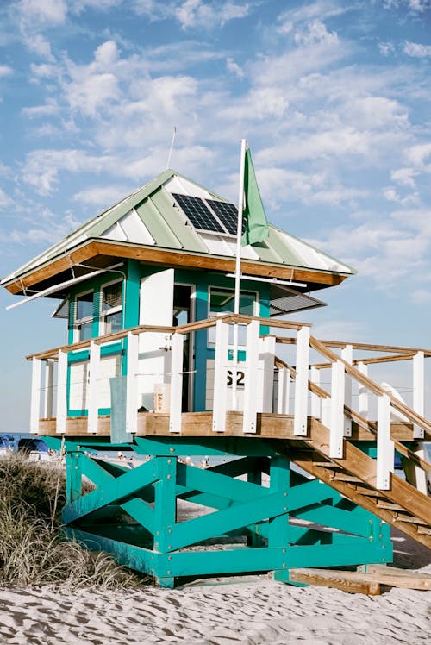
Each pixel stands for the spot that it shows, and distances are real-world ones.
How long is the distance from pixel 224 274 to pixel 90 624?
648 centimetres

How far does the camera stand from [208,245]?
12453 mm

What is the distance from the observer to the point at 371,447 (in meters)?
12.2

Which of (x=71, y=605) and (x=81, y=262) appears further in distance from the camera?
(x=81, y=262)

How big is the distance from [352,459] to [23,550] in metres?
4.05

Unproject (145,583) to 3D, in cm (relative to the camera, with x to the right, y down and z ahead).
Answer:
(-87, 324, 1002)

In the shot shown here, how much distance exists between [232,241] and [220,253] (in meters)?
0.71

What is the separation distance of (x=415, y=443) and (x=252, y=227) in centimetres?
417

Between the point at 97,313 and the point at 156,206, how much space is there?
77.6 inches

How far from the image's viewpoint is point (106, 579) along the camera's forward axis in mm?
9062

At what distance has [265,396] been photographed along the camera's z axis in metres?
10.4

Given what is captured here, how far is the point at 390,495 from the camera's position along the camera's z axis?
10.0 metres

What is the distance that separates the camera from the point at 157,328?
9875 millimetres

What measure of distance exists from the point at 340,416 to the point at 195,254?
3.58 metres

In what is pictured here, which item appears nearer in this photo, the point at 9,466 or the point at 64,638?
the point at 64,638

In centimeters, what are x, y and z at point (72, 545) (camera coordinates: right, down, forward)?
(-174, 272, 985)

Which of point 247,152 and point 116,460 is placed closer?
point 247,152

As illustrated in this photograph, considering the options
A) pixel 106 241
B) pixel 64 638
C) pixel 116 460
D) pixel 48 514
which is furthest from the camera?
pixel 116 460

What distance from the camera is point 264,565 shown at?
1065cm

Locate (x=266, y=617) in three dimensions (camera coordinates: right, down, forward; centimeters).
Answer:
(54, 313, 855)

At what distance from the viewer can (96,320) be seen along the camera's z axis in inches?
516

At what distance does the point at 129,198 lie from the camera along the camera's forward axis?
13.5 metres

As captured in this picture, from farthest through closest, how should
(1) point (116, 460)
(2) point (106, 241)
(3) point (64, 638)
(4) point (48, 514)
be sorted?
(1) point (116, 460)
(4) point (48, 514)
(2) point (106, 241)
(3) point (64, 638)
